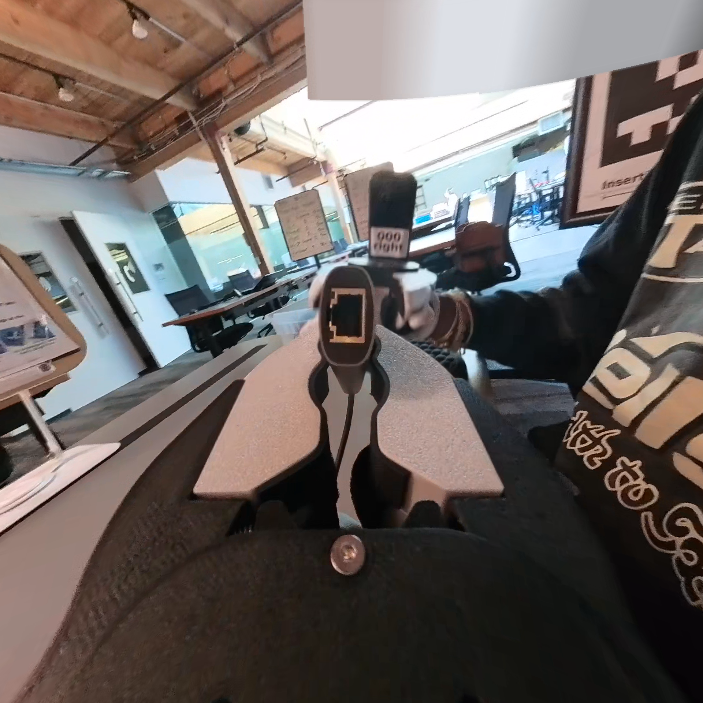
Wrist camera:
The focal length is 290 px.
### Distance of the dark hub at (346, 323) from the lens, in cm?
Looks like 8.7cm.

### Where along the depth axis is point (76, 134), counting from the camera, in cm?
It's about 379.5cm away.

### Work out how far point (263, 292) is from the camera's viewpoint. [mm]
2847mm, roughly.

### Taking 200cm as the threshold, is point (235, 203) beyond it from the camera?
Yes.

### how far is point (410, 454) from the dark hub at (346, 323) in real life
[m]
About 0.040m apart.

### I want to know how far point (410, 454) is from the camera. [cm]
Point (410, 454) sits about 7.0cm away.

